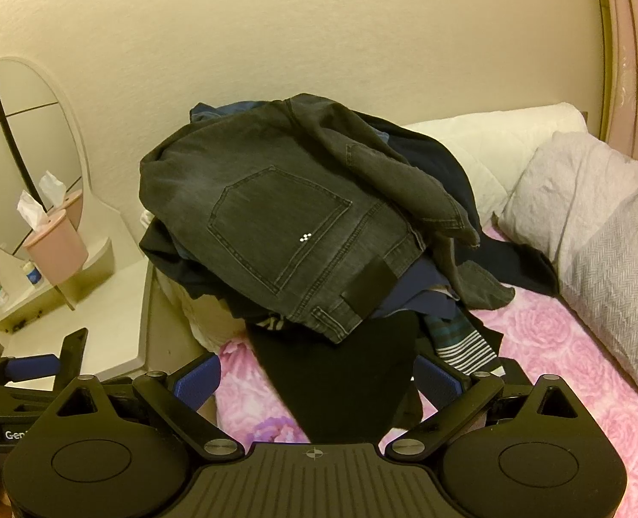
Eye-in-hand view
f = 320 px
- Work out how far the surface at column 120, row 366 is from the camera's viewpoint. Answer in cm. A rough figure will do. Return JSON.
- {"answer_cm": 48}
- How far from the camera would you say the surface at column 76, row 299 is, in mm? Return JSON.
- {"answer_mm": 705}
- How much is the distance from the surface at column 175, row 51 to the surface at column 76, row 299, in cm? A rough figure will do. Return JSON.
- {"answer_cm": 70}
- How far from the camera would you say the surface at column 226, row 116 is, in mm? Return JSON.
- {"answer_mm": 496}
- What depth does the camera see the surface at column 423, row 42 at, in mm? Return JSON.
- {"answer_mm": 671}
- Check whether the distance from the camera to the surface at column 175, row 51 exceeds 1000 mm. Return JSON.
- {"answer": false}
